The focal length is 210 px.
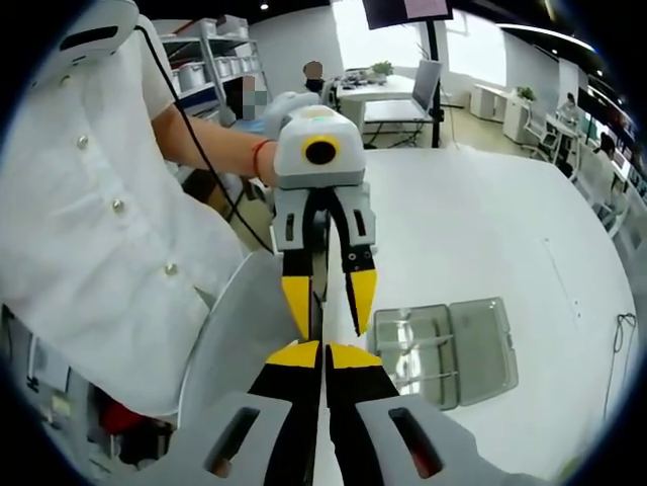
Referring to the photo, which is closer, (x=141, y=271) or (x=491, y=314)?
(x=141, y=271)

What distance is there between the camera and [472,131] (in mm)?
2476

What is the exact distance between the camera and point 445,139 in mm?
2296

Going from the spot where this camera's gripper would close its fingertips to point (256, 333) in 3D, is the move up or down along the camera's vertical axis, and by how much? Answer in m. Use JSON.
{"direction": "down", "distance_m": 0.050}

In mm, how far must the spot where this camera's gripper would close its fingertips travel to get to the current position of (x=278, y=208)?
116

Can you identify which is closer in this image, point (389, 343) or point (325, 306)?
point (389, 343)

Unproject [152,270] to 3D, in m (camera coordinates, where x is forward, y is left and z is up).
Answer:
(0.148, 0.157, -0.021)

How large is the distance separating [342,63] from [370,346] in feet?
15.365

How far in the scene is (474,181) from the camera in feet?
1.670

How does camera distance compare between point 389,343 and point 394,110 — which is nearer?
point 389,343

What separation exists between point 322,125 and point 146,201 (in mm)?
178

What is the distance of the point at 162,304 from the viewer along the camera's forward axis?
0.507ft

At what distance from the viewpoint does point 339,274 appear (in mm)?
398

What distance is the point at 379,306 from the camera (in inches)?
13.40

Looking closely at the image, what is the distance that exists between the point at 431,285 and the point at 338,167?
289mm

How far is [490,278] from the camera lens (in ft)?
1.047

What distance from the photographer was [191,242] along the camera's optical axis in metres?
0.205

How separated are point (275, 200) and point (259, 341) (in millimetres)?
185

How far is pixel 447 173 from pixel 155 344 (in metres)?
0.748

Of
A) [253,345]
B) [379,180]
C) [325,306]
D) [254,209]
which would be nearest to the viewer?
[253,345]

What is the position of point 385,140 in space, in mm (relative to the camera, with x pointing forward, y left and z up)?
(2279, -736, 1294)

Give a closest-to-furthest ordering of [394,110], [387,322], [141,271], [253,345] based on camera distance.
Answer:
[141,271] → [253,345] → [387,322] → [394,110]

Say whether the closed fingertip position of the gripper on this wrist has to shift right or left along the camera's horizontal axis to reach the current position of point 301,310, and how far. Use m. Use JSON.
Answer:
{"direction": "left", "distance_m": 0.020}

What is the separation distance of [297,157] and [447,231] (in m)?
0.395

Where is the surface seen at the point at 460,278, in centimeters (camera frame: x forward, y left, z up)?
(33.7, -25.2, -5.8)

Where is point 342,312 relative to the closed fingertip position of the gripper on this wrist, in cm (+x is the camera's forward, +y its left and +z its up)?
(22.1, -2.5, -4.6)

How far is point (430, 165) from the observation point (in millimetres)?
592
